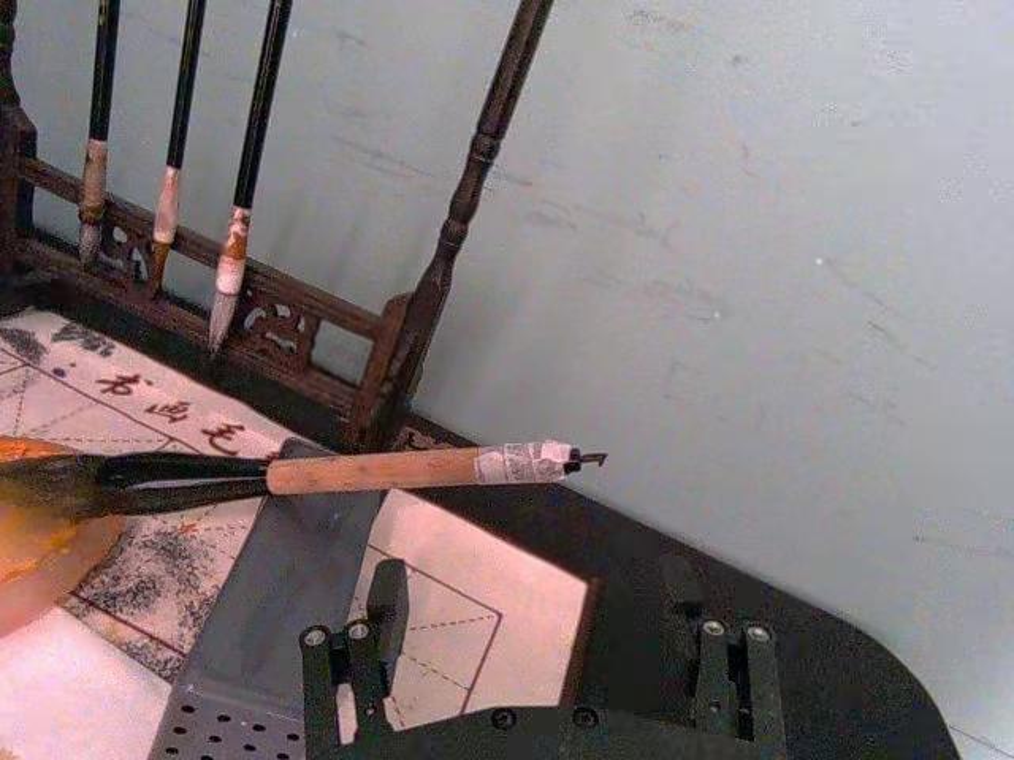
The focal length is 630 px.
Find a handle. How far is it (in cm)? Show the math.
Location: (515, 463)
Opposite edges: (268, 475), (578, 460)
Span in the image = √((578 - 268)² + (475 - 460)²) = 310 px
Real span ≈ 11.6 cm
Distance from the camera = focal length × real span / span in the image = 630 × 11.6 / 310 = 23.6 cm
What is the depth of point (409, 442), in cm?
41.9
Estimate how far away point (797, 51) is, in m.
0.326
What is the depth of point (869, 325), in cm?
36.4
